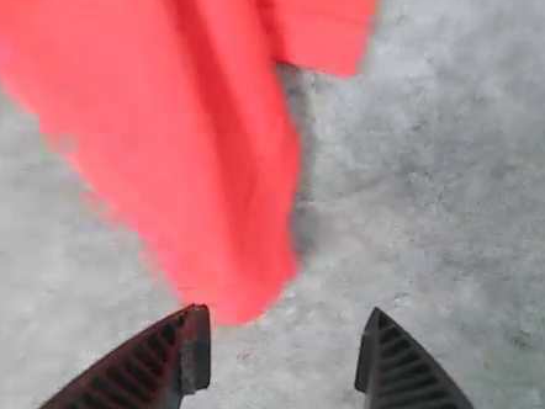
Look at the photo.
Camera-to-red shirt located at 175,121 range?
19.1 cm
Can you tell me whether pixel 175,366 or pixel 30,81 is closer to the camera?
pixel 175,366
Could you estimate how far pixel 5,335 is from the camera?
21.5 cm
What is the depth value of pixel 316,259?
21.7 cm
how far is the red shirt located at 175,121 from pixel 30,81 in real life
5.1 cm
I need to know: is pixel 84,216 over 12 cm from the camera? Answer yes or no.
yes
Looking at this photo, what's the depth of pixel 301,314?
22.3 cm
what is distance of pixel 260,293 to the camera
21.3 cm
